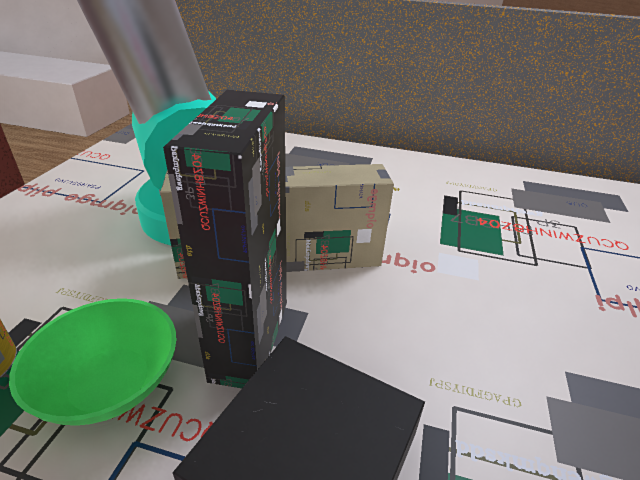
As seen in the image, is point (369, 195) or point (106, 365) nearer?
point (106, 365)

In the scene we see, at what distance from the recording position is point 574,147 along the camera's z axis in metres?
0.60

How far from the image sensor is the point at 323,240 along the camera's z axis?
1.271 ft

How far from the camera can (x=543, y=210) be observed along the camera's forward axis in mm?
511

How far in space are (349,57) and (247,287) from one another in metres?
0.47

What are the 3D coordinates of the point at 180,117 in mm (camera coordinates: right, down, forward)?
(-115, -101, 358)

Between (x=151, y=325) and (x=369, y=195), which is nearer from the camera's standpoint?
(x=151, y=325)

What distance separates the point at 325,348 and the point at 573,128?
0.48 meters

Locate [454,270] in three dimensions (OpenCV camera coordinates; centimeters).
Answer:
(12.8, 2.9, 41.5)

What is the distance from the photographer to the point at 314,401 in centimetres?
25.4

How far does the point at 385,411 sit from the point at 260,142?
16.6cm

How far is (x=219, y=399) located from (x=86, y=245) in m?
0.23

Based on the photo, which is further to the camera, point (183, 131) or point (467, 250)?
point (467, 250)

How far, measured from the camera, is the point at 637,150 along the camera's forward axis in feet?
1.91

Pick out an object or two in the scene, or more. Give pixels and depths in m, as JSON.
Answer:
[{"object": "box", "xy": [233, 228], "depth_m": 0.221}]

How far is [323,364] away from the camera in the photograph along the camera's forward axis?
27.5 centimetres

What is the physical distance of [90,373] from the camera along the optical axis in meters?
0.30

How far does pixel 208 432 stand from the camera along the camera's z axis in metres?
0.24
